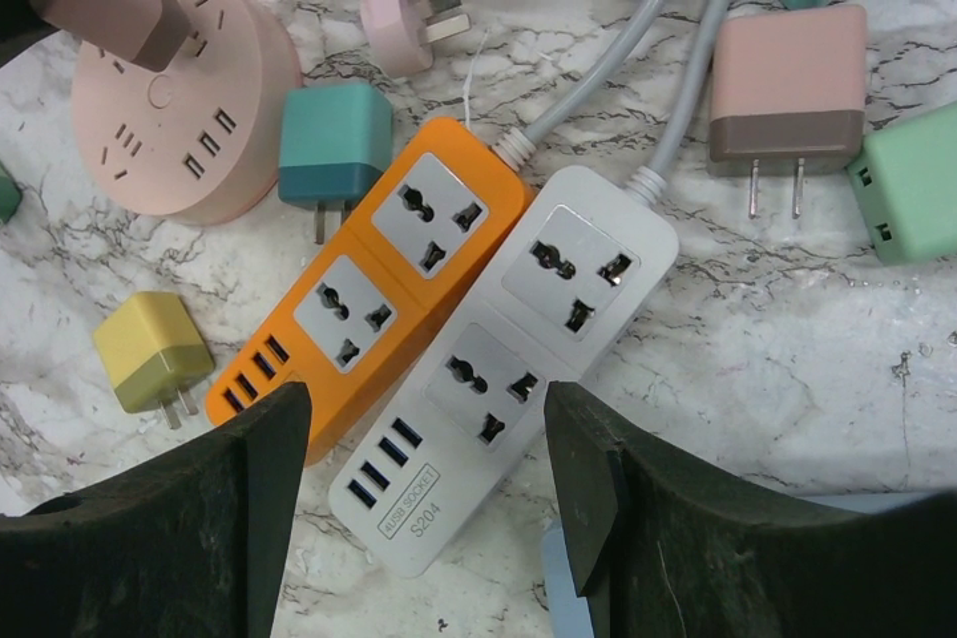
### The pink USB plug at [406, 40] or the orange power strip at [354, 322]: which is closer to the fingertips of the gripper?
the orange power strip

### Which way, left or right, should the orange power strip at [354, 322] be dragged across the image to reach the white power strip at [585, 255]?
right

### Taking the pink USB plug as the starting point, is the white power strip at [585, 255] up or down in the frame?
down

